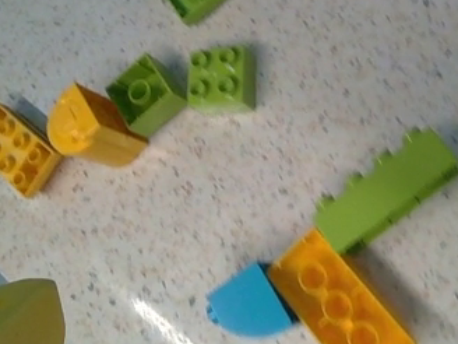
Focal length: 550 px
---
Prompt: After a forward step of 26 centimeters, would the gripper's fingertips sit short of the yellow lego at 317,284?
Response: No.

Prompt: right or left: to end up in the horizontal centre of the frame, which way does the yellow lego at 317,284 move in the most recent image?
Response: left

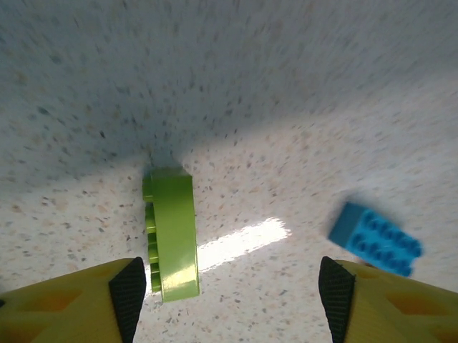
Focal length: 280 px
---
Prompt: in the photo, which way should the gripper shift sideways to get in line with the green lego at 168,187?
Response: left

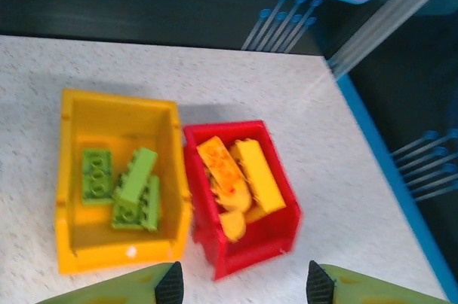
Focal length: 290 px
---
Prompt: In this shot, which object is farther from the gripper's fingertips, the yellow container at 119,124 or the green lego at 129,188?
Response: yellow container

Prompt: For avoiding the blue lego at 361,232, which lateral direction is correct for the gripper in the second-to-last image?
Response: left

